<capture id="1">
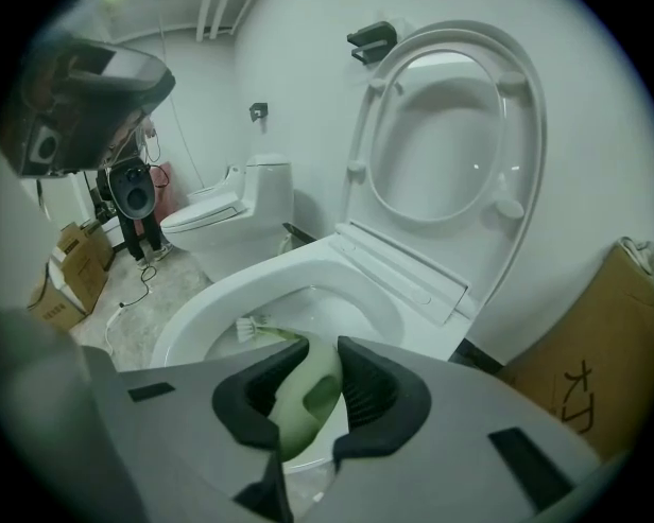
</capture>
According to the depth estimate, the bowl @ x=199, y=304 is 23.8 centimetres from the camera.
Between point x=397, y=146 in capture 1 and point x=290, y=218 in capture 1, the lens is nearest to point x=397, y=146 in capture 1.
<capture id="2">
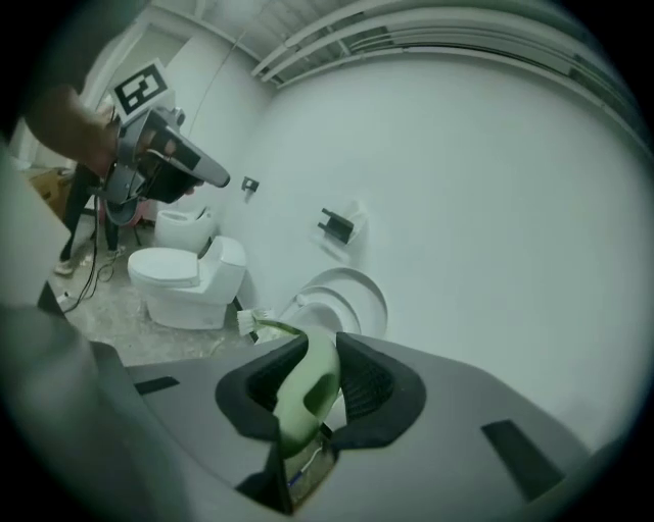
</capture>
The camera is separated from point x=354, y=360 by 8.2 centimetres.
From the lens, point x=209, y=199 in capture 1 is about 78.7 centimetres away.
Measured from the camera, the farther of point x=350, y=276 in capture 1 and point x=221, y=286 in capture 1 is point x=350, y=276 in capture 1.
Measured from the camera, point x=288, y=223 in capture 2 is 101.9 centimetres away.
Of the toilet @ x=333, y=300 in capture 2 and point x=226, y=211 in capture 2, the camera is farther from point x=226, y=211 in capture 2.
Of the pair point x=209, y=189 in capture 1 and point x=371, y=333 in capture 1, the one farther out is point x=209, y=189 in capture 1.
